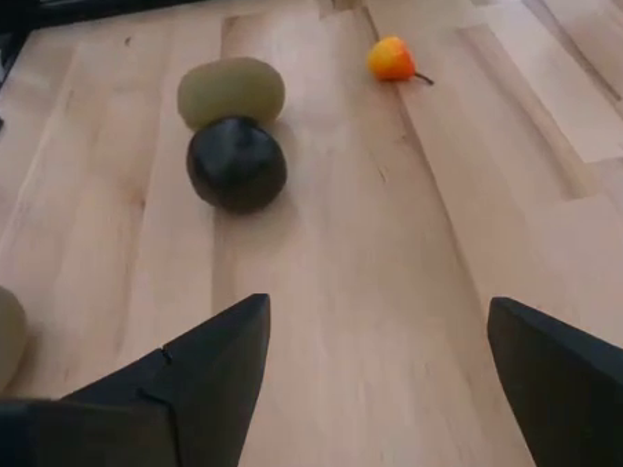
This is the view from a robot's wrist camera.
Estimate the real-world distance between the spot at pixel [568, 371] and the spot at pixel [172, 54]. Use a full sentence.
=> Between the spot at pixel [568, 371] and the spot at pixel [172, 54], the distance is 420 mm.
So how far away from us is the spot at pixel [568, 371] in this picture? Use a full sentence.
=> The camera depth at the spot at pixel [568, 371] is 71 mm.
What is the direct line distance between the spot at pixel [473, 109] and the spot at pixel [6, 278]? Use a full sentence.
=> The spot at pixel [473, 109] and the spot at pixel [6, 278] sit about 319 mm from each other.
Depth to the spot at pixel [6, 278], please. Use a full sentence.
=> The z-distance from the camera to the spot at pixel [6, 278] is 279 mm.
